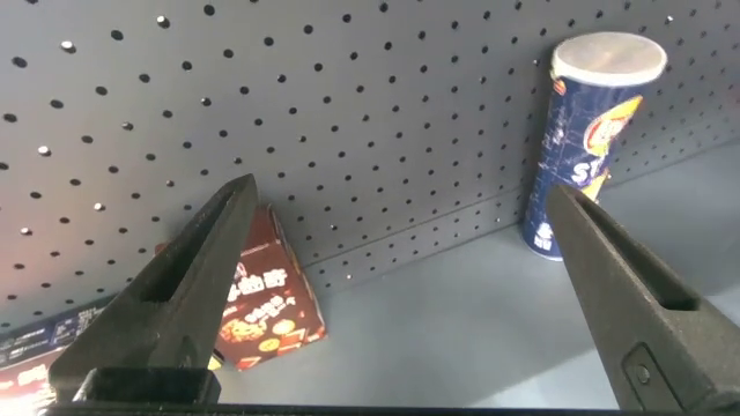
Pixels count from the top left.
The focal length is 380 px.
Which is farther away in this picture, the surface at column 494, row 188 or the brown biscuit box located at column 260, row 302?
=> The surface at column 494, row 188.
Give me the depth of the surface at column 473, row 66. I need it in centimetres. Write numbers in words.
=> Twenty-eight centimetres.
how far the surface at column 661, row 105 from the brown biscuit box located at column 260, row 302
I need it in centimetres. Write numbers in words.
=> Forty-five centimetres.
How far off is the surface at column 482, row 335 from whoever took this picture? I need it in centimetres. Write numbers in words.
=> Thirty-four centimetres.
